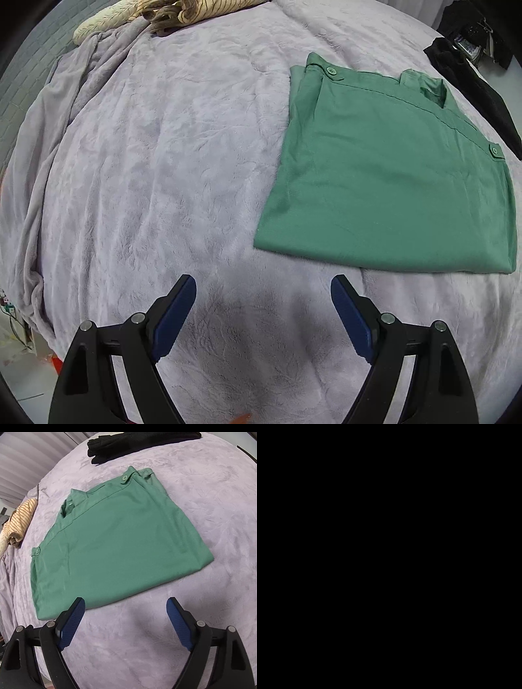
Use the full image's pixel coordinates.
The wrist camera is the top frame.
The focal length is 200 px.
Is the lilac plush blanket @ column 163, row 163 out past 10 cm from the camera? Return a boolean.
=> true
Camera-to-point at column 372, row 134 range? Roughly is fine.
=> 20 cm
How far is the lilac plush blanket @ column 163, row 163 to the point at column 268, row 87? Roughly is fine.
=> 18 cm
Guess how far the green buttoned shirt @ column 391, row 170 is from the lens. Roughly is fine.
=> 19 cm
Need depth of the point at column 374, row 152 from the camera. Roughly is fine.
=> 20 cm
